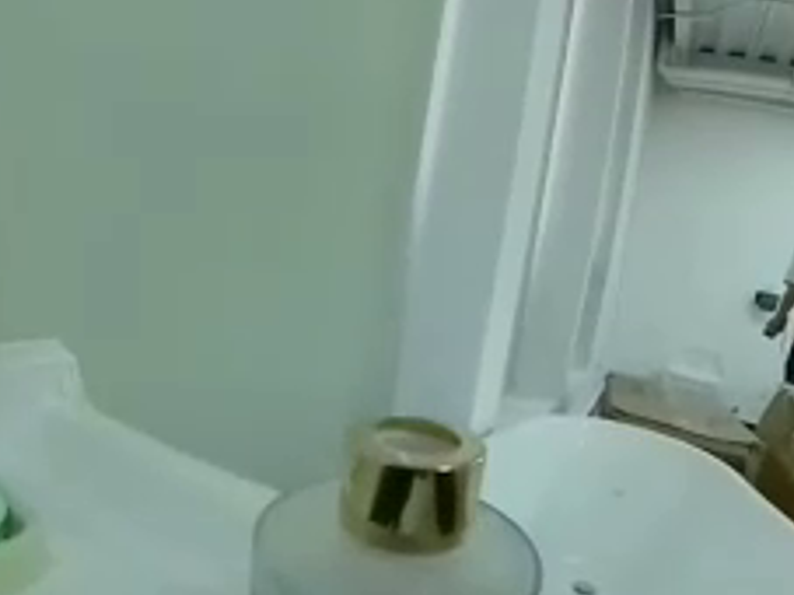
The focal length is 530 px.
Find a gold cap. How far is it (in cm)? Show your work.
Position in the image: (414, 477)
Edges: (346, 472), (477, 499)
Span in the image = √((477 - 346)² + (499 - 472)²) = 134 px
True span ≈ 2.6 cm
Distance = focal length × true span / span in the image = 530 × 2.6 / 134 = 10.3 cm
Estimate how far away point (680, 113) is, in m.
3.489
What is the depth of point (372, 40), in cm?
74.3
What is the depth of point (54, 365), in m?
0.273
